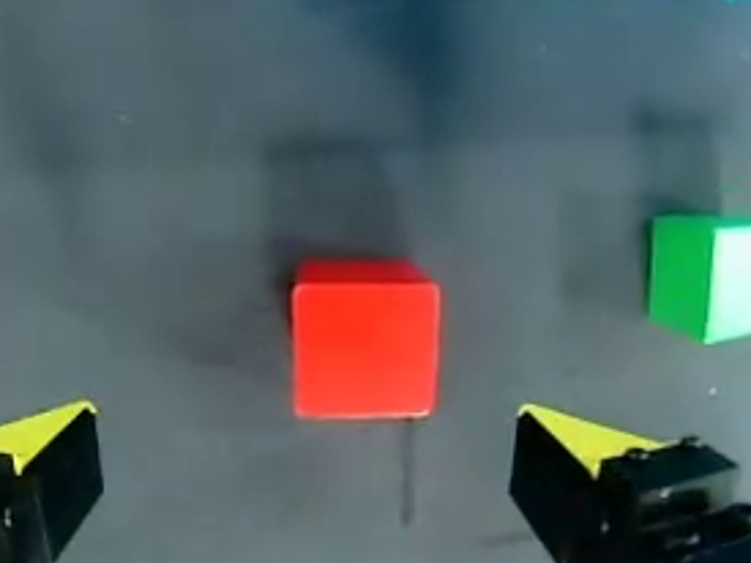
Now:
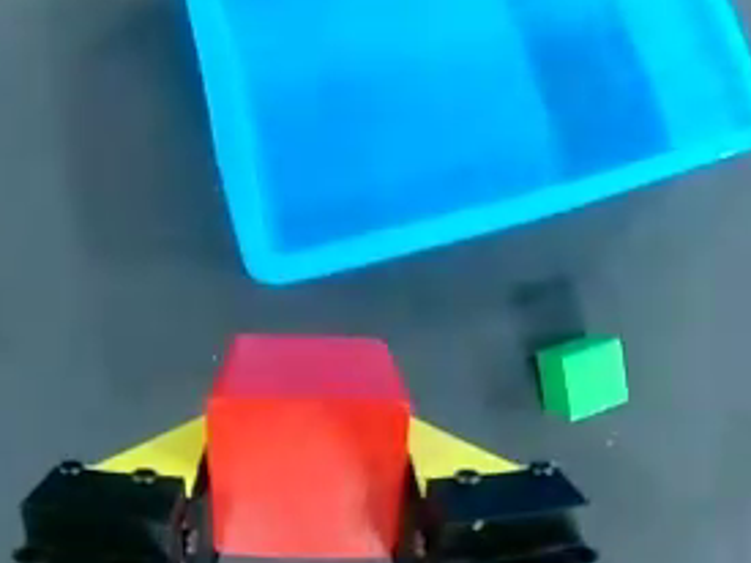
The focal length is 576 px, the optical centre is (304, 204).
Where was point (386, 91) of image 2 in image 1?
out of view
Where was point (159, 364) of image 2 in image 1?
[47, 124]
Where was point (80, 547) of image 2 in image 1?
on the gripper
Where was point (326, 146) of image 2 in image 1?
out of view
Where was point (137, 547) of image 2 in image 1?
on the gripper
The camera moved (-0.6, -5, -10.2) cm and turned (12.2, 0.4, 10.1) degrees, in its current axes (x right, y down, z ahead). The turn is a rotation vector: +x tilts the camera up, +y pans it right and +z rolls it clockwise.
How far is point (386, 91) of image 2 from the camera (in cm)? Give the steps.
Match in image 1: out of view, so can't triangulate
Depth ≈ 25.7 cm
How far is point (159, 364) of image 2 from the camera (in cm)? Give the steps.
Match in image 1: (47, 124)
Lens distortion: too large to triangulate
Depth ≈ 24.5 cm
